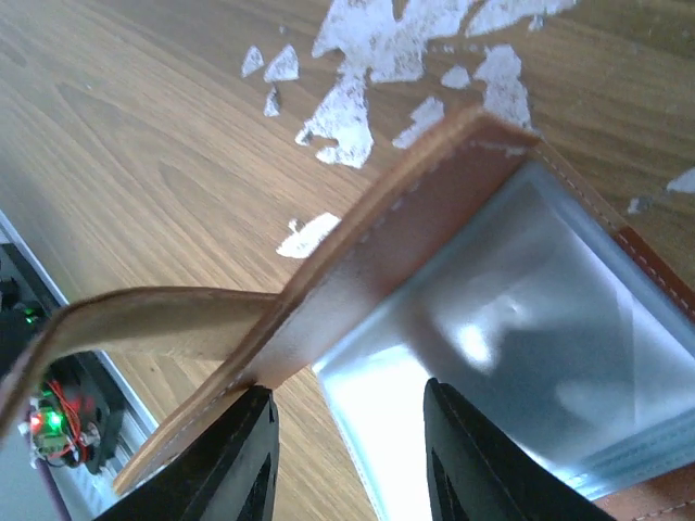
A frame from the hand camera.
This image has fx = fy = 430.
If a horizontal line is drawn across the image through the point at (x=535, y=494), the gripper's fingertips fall above it.
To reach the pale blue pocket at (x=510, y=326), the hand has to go right.
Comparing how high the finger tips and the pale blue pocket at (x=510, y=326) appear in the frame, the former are lower.
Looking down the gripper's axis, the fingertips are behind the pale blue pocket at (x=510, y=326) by 1.5 cm.
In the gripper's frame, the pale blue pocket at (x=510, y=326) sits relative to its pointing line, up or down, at 1.2 cm up.
